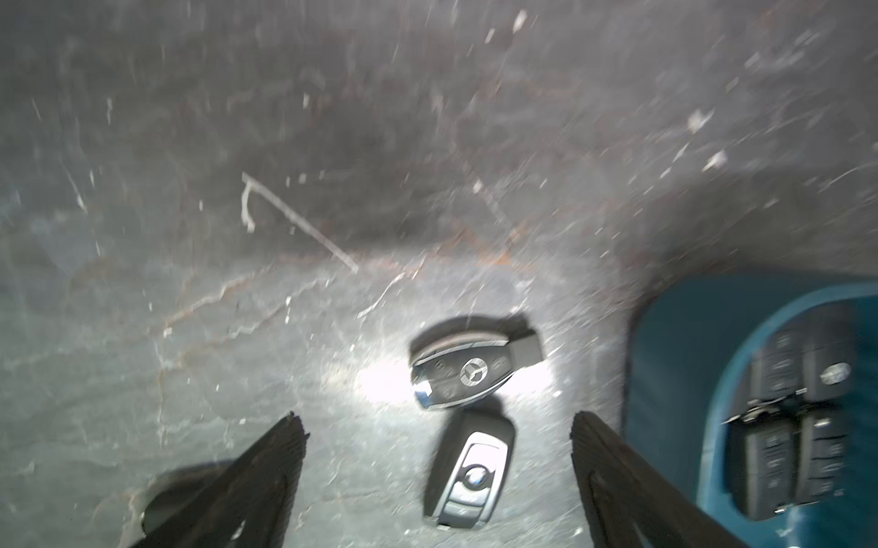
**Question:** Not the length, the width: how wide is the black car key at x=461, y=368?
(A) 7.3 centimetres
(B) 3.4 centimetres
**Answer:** (B) 3.4 centimetres

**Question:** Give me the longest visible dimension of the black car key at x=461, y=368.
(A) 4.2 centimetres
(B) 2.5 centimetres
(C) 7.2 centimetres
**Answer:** (C) 7.2 centimetres

